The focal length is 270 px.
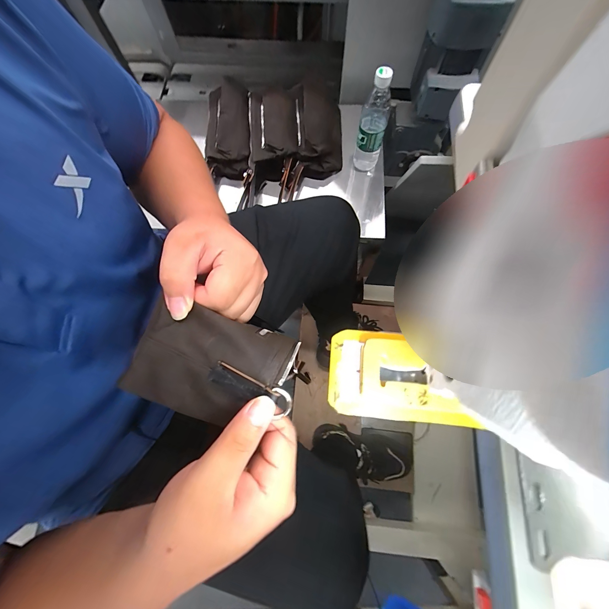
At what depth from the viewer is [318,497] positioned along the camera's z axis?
0.414 m

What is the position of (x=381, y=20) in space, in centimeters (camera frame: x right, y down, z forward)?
(17.4, -64.1, 61.9)

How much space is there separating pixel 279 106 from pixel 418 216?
71.3cm

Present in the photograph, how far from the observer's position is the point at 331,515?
1.306ft

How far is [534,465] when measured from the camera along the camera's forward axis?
17.8 cm

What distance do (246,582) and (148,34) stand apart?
5.850 feet

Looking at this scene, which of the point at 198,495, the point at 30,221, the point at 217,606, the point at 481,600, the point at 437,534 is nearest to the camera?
the point at 198,495

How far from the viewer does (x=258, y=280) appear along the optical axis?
24.4 cm

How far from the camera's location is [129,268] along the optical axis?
0.893ft

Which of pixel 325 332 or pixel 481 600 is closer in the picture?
pixel 481 600

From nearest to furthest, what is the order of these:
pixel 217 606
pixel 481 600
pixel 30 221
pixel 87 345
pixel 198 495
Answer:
pixel 198 495 → pixel 30 221 → pixel 87 345 → pixel 481 600 → pixel 217 606

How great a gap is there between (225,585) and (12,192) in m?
0.480

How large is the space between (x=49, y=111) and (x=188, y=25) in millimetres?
1409

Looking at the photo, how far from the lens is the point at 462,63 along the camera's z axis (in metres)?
0.594

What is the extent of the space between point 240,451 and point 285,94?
34.22 inches

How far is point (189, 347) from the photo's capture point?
0.213m

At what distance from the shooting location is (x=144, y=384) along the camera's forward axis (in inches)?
8.48

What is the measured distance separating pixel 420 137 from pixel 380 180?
0.213 m

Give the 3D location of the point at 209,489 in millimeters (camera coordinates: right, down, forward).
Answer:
(-57, 110, 164)

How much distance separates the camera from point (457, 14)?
20.11 inches

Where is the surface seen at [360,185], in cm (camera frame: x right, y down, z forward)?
(15.1, -32.2, 74.1)

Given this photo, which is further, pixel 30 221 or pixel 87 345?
pixel 87 345

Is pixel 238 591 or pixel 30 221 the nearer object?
pixel 30 221
